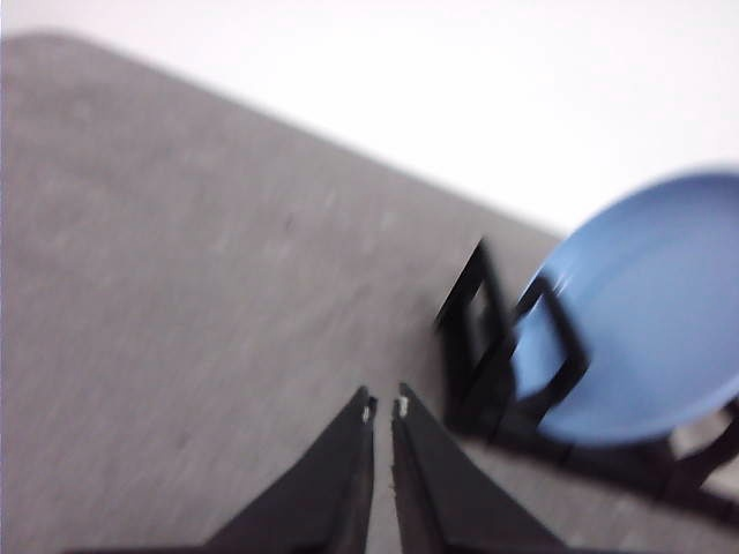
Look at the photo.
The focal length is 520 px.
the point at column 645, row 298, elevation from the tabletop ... 3.8 inches
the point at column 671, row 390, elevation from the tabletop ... 3.2 inches
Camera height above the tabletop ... 8.4 inches
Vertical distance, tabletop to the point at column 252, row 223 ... 0.0 inches
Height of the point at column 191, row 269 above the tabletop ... 0.0 inches
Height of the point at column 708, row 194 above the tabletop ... 6.7 inches
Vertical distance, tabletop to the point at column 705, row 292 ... 5.0 inches
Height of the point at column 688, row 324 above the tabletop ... 4.2 inches
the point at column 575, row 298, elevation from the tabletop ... 2.4 inches
